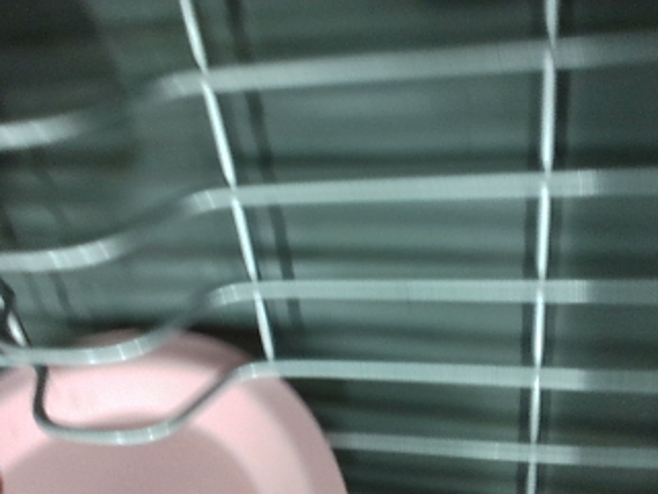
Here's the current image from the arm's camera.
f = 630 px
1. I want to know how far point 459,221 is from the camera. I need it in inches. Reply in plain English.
The distance from the camera to point 459,221 comes out to 7.2 inches.
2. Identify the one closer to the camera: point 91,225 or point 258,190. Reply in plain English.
Between point 91,225 and point 258,190, the lens is nearest to point 258,190.
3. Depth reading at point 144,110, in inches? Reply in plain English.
The depth of point 144,110 is 7.5 inches.
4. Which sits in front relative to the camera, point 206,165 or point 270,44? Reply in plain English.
Between point 206,165 and point 270,44, the one closer to the camera is point 270,44.
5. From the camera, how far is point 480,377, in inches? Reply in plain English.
Point 480,377 lies at roughly 8.3 inches from the camera.
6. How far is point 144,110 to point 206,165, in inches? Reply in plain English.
Taking depth into account, point 144,110 and point 206,165 are 0.9 inches apart.
